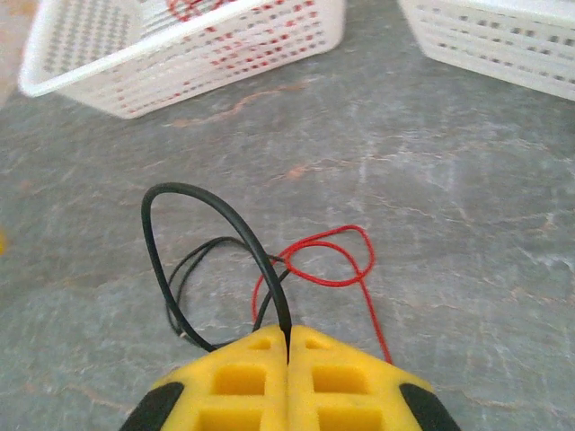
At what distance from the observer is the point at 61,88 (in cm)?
32.9

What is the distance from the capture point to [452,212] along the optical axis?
260 mm

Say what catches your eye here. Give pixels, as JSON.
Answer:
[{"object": "black cable", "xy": [208, 203]}, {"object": "red cable", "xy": [334, 235]}]

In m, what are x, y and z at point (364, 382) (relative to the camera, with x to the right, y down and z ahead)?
(0.014, 0.033, 0.068)

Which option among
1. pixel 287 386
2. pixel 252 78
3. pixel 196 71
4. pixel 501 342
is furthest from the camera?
pixel 252 78

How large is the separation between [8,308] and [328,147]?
1.277ft

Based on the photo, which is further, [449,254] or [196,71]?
[196,71]

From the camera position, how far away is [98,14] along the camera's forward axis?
0.437m

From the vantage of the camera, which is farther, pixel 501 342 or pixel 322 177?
pixel 322 177

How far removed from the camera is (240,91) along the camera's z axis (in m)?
0.383

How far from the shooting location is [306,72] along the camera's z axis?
360mm

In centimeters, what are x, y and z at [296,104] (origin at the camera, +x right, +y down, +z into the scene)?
(0.6, -10.7, 34.9)

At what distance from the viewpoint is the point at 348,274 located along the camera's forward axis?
27.0 cm

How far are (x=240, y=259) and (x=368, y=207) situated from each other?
11.8 cm

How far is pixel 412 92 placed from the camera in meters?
0.309

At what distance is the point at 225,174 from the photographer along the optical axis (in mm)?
348

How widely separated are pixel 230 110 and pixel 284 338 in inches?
13.05

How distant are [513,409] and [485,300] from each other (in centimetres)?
6.4
